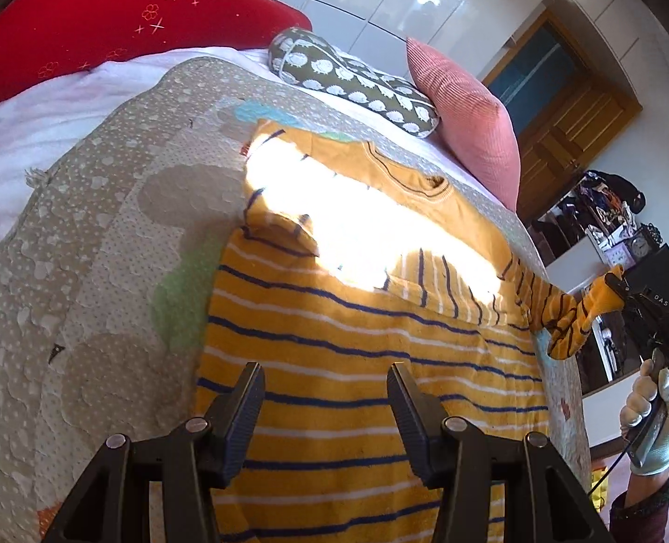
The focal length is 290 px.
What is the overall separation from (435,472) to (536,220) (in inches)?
102.09

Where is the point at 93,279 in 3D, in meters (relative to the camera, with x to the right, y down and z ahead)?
(-0.156, 0.001, 0.137)

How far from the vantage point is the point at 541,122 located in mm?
2157

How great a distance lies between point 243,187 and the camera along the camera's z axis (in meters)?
0.252

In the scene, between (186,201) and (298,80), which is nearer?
(186,201)

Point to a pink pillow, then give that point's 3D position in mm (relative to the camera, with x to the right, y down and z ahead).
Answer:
[468,120], at (273, -314, 483)

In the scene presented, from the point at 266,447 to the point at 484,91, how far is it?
68.8 centimetres

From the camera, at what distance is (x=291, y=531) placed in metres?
0.103

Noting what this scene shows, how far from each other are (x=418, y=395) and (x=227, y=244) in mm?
168

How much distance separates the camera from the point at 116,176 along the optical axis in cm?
18.7

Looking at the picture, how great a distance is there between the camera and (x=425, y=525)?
0.395ft

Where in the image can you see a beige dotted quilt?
(94, 241)

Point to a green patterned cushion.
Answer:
(356, 83)

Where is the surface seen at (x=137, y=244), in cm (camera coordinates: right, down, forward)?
(-14.0, -2.3, 17.0)

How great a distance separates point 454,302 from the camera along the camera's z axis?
0.914 ft

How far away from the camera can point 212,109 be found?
30.7 centimetres

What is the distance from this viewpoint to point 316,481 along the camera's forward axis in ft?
0.420

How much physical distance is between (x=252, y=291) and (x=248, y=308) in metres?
0.014

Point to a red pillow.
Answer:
(118,36)

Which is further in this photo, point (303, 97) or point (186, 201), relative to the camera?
point (303, 97)

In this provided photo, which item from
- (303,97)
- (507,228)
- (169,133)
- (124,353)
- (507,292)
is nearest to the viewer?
(124,353)
